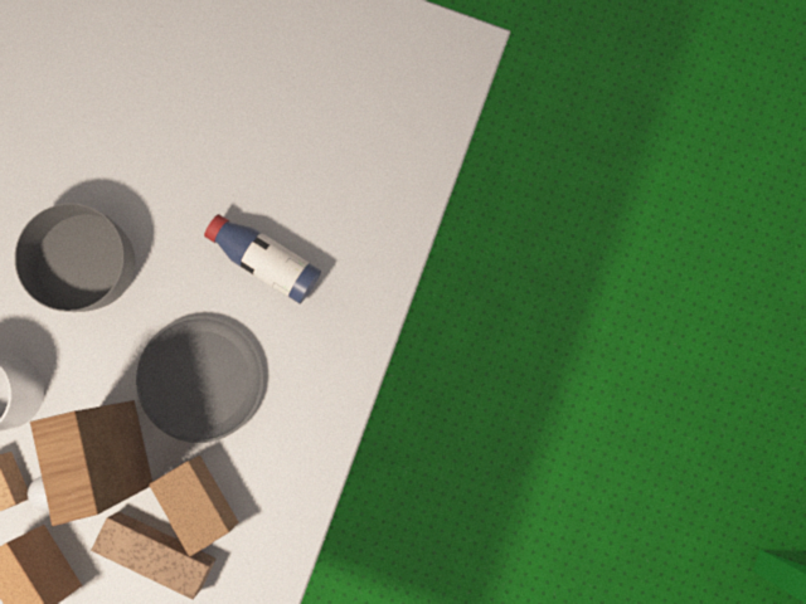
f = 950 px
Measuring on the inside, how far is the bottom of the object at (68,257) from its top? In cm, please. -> roughly 5.2cm
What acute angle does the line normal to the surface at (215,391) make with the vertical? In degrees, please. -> roughly 0 deg
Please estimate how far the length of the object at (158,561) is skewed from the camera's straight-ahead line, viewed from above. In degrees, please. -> roughly 68 deg
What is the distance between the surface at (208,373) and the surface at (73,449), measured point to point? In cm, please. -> roughly 21.7cm
